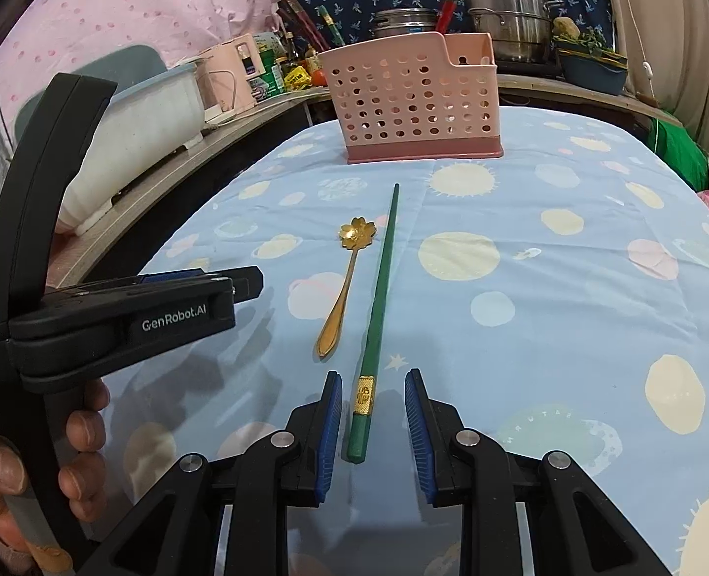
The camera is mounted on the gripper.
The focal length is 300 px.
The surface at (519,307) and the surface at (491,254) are 4.8 cm apart.
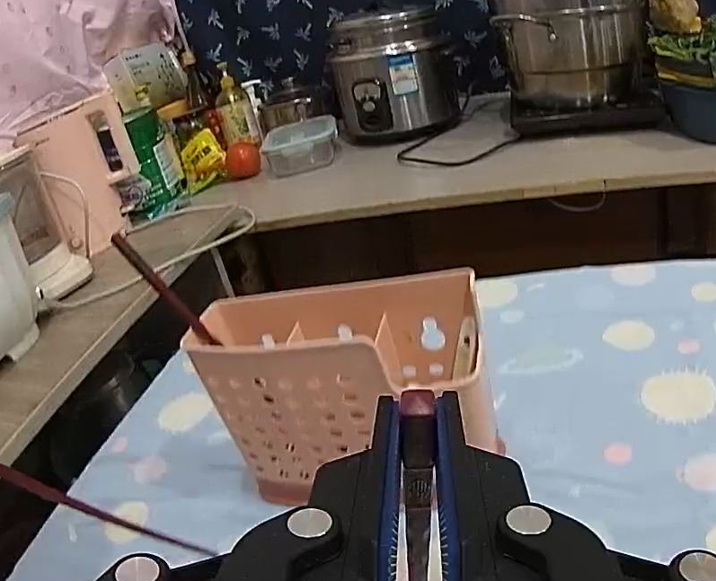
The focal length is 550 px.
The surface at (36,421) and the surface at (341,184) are 62.3 cm apart.
